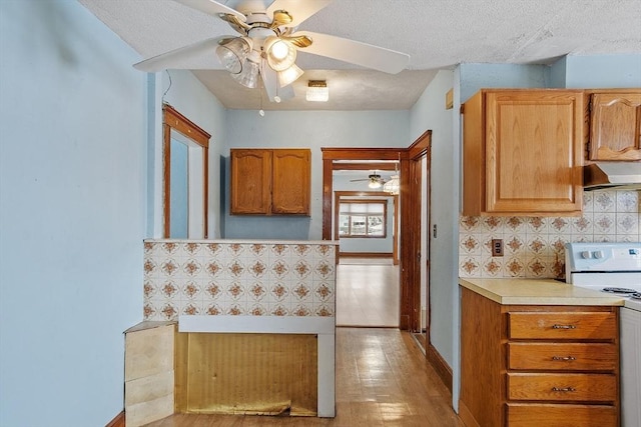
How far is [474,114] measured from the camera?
2.48m

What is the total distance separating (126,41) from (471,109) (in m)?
2.21

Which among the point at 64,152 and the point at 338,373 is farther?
the point at 338,373

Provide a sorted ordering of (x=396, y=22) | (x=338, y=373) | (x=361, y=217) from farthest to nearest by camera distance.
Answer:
(x=361, y=217), (x=338, y=373), (x=396, y=22)

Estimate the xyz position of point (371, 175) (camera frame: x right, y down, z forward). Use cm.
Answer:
(126, -95, 969)

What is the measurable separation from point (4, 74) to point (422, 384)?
3.23m

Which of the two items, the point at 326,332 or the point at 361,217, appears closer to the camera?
the point at 326,332

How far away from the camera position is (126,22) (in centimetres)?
214

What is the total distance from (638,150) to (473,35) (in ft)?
3.99

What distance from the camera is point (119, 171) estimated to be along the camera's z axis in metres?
2.36

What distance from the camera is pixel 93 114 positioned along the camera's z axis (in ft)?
6.87

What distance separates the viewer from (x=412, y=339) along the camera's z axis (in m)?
4.24

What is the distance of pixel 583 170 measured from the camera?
2.33m

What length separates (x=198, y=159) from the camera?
382 centimetres

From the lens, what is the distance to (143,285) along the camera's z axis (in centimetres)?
267

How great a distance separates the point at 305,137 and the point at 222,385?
9.50 ft

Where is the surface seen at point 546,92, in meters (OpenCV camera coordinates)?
(1.35, -0.73, 2.33)

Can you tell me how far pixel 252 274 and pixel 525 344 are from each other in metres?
1.67

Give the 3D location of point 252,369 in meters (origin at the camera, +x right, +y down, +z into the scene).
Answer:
(-0.47, 1.08, 2.70)

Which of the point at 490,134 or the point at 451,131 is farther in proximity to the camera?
the point at 451,131

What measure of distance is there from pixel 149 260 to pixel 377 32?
207 cm

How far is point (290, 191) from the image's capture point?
4312mm

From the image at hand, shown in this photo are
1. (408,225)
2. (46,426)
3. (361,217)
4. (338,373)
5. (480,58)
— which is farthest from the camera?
(361,217)
